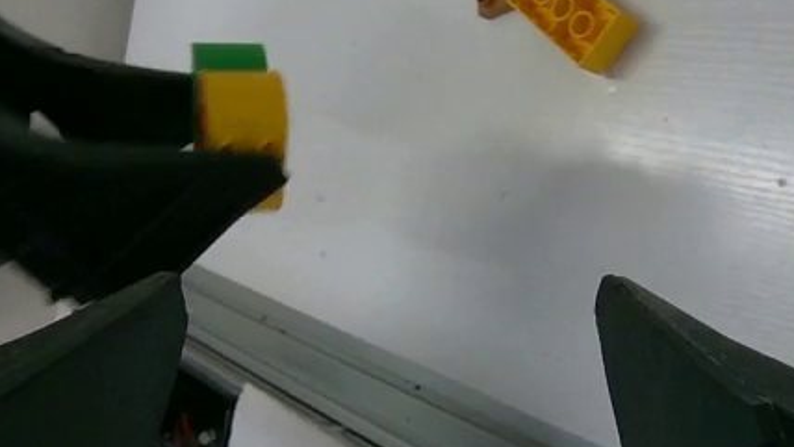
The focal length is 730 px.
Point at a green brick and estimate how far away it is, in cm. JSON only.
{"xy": [225, 58], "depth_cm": 30.2}
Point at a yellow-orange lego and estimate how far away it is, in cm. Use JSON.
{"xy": [245, 117], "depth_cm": 28.1}
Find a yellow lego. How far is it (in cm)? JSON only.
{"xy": [579, 21], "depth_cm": 35.5}
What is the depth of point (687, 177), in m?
0.327
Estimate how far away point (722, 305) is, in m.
0.310
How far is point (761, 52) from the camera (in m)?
0.308
